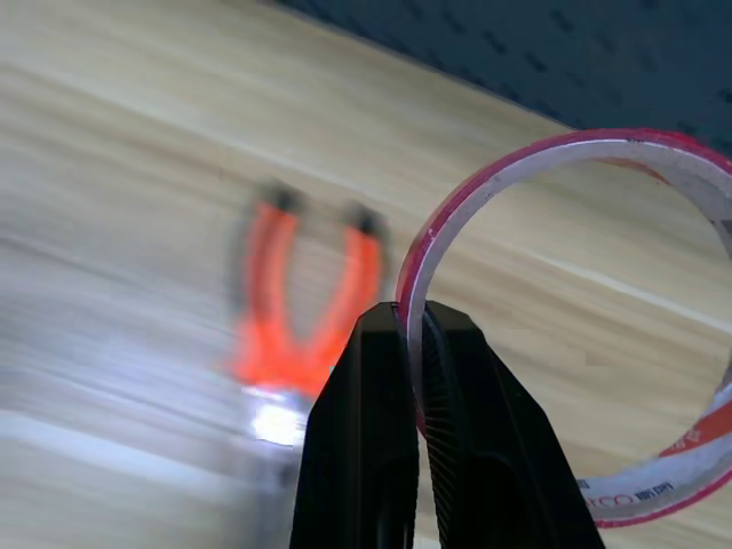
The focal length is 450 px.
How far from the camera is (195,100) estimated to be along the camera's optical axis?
0.750ft

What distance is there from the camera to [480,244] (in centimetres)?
24.8

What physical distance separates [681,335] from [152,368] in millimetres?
288

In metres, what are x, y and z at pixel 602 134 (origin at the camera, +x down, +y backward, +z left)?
(-0.024, -0.077, -0.042)

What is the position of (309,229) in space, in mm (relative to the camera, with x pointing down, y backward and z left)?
(-22, -221, 25)

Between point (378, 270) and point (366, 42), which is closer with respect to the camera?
point (378, 270)

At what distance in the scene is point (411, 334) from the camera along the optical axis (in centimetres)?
8.4

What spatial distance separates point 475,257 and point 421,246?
16.7cm

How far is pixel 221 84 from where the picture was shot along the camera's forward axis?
0.24 metres

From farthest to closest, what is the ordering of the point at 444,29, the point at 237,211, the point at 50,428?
the point at 444,29 → the point at 237,211 → the point at 50,428

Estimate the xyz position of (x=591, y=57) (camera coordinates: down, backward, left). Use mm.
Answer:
(-116, -240, -123)

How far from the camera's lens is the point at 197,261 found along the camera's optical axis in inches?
7.91

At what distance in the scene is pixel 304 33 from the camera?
262mm

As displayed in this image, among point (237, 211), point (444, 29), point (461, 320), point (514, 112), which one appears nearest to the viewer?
point (461, 320)

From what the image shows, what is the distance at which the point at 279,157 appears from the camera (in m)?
0.23

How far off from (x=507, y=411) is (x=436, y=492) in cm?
1.9

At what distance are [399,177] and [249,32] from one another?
118 mm

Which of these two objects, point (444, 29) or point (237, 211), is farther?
point (444, 29)

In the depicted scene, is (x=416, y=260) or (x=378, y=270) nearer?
(x=416, y=260)

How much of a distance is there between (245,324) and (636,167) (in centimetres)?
15.9

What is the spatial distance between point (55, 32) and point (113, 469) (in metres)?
0.21

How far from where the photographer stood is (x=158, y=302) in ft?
0.63

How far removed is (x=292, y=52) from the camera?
0.837 ft
